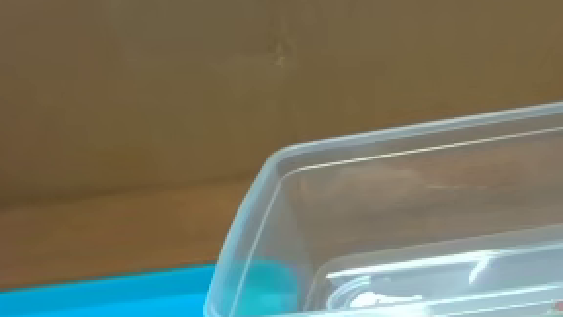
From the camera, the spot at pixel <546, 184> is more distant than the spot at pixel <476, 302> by 17.3 cm.
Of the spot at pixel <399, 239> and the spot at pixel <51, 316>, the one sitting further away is the spot at pixel <51, 316>.
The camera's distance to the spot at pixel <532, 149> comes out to 39.8 cm.
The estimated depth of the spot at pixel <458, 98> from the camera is 59.8 cm.
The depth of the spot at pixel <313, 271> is 44.7 cm.
